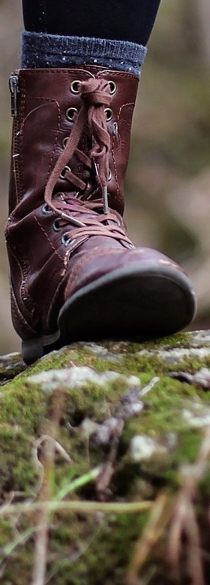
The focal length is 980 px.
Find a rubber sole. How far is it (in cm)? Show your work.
Location: (122, 308)
Edges: (22, 343), (191, 286)
Size in pixels = √((191 - 22)² + (343 - 286)²) = 178 px
Physical size ≈ 13.7 cm
Depth = focal length · physical size / size in pixels = 980 · 13.7 / 178 = 75.4 cm
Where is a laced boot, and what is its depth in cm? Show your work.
Location: (80, 218)
Edges: (56, 70), (100, 336)
Size in pixels = √((100 - 56)² + (336 - 70)²) = 270 px
Physical size ≈ 23.9 cm
Depth = focal length · physical size / size in pixels = 980 · 23.9 / 270 = 86.7 cm
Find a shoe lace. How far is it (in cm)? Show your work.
Location: (101, 162)
Edges: (83, 236), (91, 78)
Size in pixels = √((91 - 83)² + (236 - 78)²) = 158 px
Physical size ≈ 14.0 cm
Depth = focal length · physical size / size in pixels = 980 · 14.0 / 158 = 86.8 cm
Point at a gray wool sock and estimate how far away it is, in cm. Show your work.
Location: (80, 52)
Edges: (23, 49), (144, 56)
Size in pixels = √((144 - 23)² + (56 - 49)²) = 121 px
Physical size ≈ 10.8 cm
Depth = focal length · physical size / size in pixels = 980 · 10.8 / 121 = 87.5 cm
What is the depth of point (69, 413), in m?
0.674
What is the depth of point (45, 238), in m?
0.868
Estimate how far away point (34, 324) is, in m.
0.888
